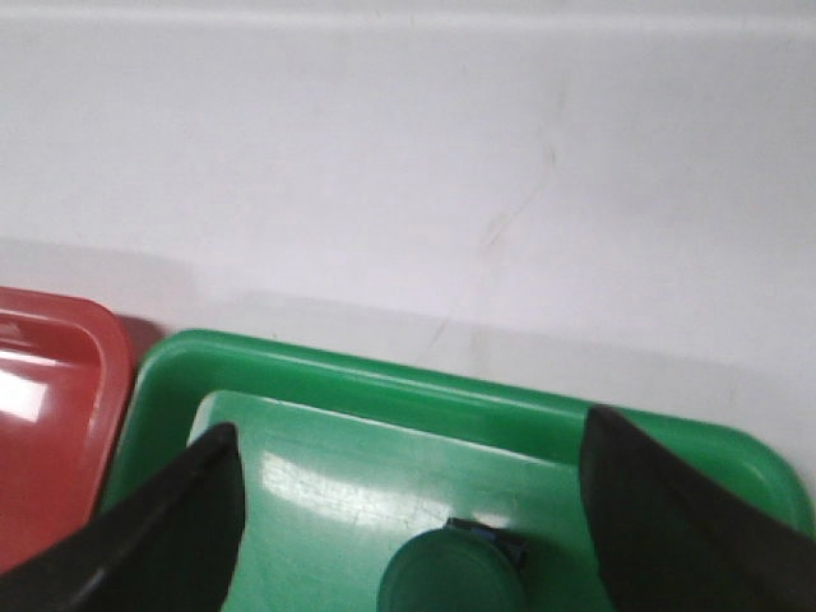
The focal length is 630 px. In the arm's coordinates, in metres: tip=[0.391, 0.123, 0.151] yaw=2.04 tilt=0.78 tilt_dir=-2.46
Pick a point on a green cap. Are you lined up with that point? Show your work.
Green cap: at (449, 570)
Going straight down, the gripper lands at: (494, 508)
Error right in the image ≈ -0.004 m
Error up in the image ≈ -0.019 m
Image right, in the arm's axes = (cos(yaw), sin(yaw)) = (cos(2.04), sin(2.04)) = (-0.452, 0.892)
Image up, in the arm's axes = (-sin(yaw), cos(yaw)) = (-0.892, -0.452)
Move = error right × image right + error up × image up = -0.004 × (-0.452, 0.892) + (-0.019) × (-0.892, -0.452) = (0.019, 0.005) m
Target = tip + move = (0.391, 0.123) + (0.019, 0.005) = (0.410, 0.128) m
Distance to move = √(0.019² + 0.005²) = 0.01965 m
Lined up (within 0.02 m)? 0.01965 < 0.02, so yes
